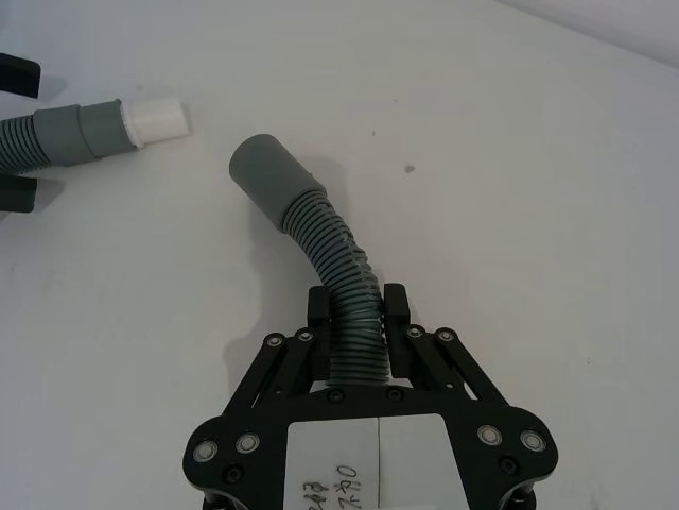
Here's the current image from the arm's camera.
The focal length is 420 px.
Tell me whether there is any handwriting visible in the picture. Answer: Yes, there is.
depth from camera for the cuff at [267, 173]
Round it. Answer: Approx. 17 cm
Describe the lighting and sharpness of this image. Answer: The lighting is soft and somewhat dim, with faint shadows, and the image is slightly soft but clear enough to make out the main objects.
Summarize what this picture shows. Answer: A black gripper holds a grey corrugated hose over a pale surface, while another grey hose with a white end piece sits between black fingers at the left edge.
